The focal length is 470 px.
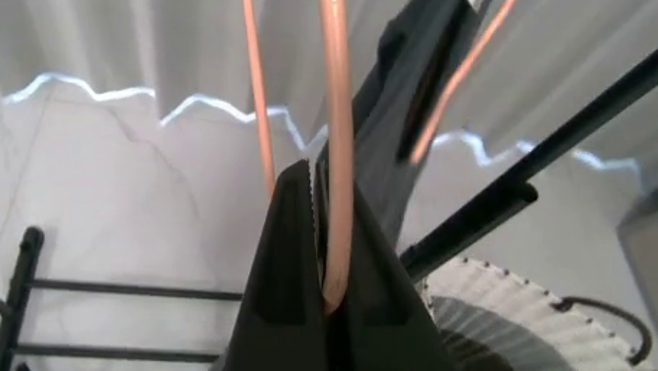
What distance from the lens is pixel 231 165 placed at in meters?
1.253

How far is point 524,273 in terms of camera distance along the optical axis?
4.490ft

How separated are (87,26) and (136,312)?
0.673 m

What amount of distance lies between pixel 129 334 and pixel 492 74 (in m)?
1.097

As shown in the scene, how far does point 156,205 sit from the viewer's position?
1.139 metres

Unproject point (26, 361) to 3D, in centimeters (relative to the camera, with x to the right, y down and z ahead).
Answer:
(-63.6, 37.2, 89.7)

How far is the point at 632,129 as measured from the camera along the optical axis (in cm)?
148.3

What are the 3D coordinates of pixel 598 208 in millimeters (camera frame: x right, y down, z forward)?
(840, 73, 1562)

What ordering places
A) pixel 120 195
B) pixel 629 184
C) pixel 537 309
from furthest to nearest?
1. pixel 629 184
2. pixel 120 195
3. pixel 537 309

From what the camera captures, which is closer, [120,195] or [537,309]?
[537,309]

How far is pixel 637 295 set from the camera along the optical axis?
1.468 m

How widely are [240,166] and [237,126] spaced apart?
0.131 m

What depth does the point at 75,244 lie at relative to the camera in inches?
40.73

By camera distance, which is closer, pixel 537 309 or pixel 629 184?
pixel 537 309

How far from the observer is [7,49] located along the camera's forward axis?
1.064 meters

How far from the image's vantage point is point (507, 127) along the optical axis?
1.451 m

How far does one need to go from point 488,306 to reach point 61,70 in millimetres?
1192

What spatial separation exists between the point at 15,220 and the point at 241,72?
658 mm

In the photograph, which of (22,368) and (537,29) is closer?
(22,368)

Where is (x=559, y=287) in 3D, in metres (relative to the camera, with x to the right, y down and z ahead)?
(0.644, 0.290, 1.387)

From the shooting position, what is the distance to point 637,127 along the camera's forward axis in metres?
1.476

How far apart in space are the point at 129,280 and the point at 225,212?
0.956 ft

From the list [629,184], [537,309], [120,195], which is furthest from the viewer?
[629,184]
